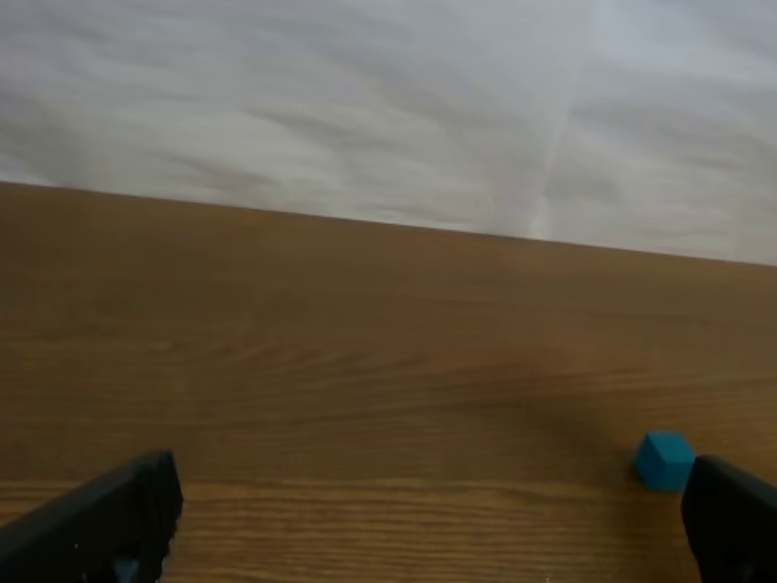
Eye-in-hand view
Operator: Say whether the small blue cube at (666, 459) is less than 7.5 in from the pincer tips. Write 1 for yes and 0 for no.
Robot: 0
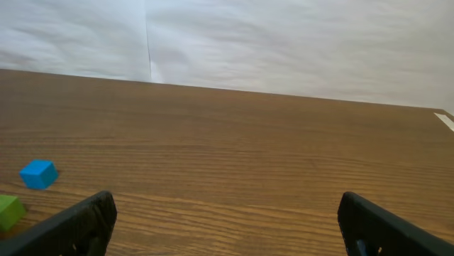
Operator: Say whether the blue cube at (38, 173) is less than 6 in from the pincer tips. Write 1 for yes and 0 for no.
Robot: 0
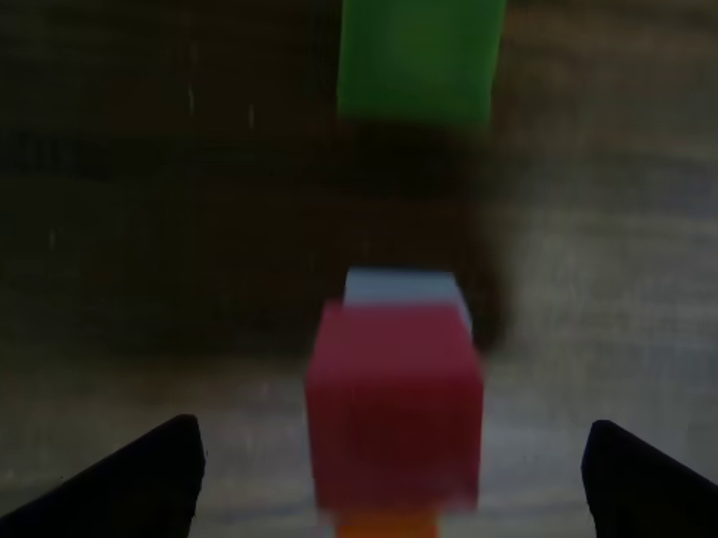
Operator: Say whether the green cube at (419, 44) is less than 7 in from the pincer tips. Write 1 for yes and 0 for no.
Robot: 1
